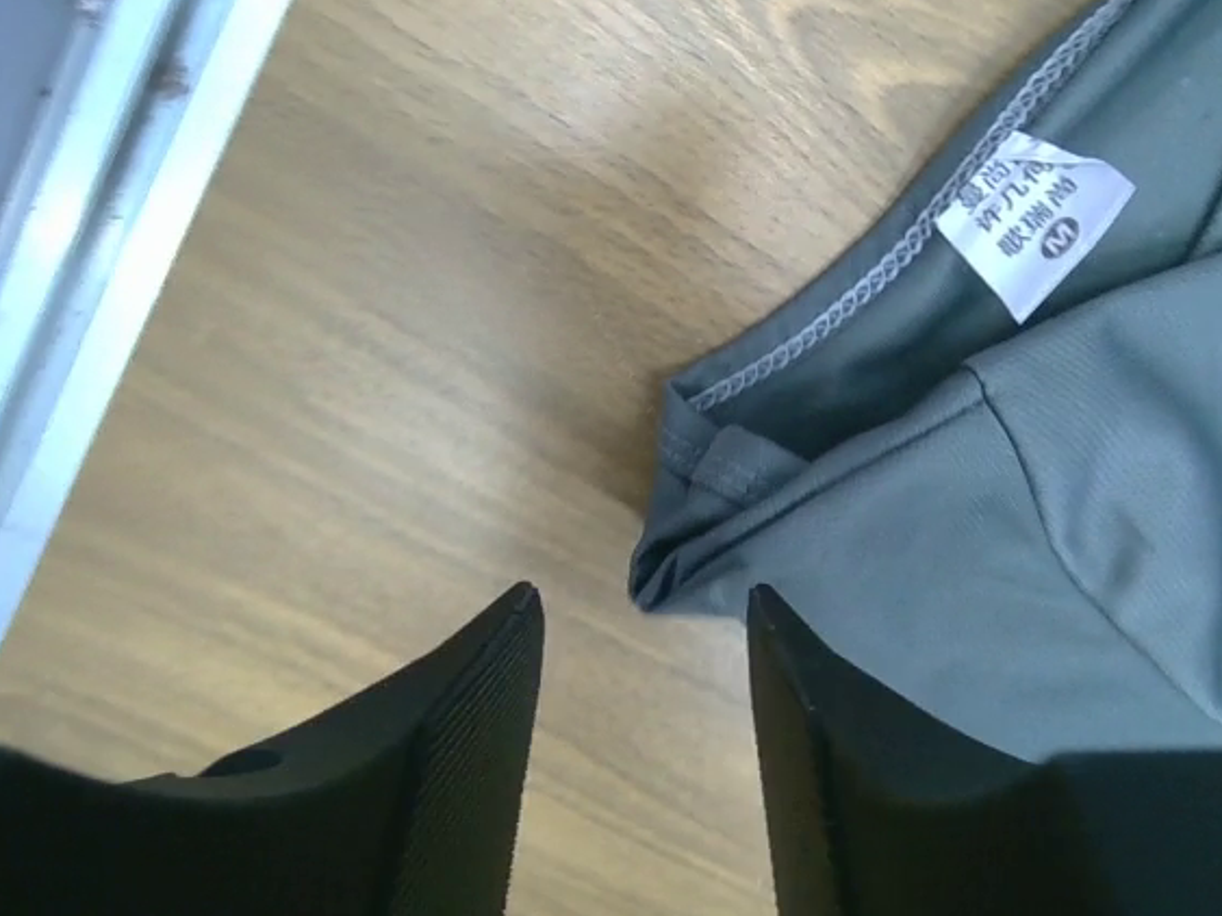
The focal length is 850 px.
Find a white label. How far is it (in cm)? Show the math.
Pixel: (1040, 202)
Edges: (979, 271), (1080, 159)
Apparent span = sqrt((1080 - 979)^2 + (271 - 159)^2) = 151 px
True span: about 2.7 cm
Distance from the camera = focal length * true span / apparent span = 850 * 2.7 / 151 = 15.2 cm
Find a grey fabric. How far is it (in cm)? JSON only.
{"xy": [1077, 526], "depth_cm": 18.6}
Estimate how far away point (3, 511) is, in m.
0.18
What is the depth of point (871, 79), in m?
0.15
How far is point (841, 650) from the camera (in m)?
0.19
